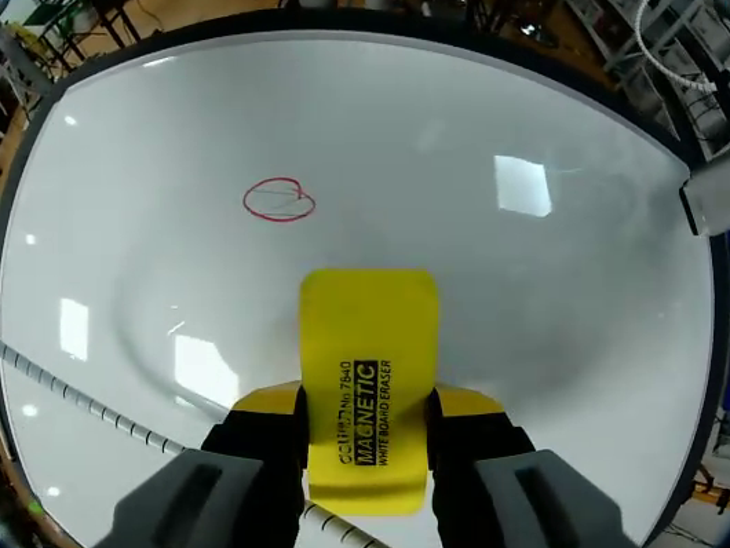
<question>What's the spatial distance between the spot at pixel (x=550, y=362) and the spot at pixel (x=218, y=417), in inches? Format: JSON</question>
<answer>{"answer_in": 7.5}</answer>
<question>How far away does the spot at pixel (x=163, y=109) sit from the point where this was shot, in inches? Format: JSON</question>
<answer>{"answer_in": 6.1}</answer>
<question>What's the camera depth reading for the spot at pixel (x=310, y=226), in inches? Format: JSON</question>
<answer>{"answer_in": 5.7}</answer>
<question>The spot at pixel (x=594, y=227) — depth, in inches? Format: JSON</question>
<answer>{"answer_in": 6.1}</answer>
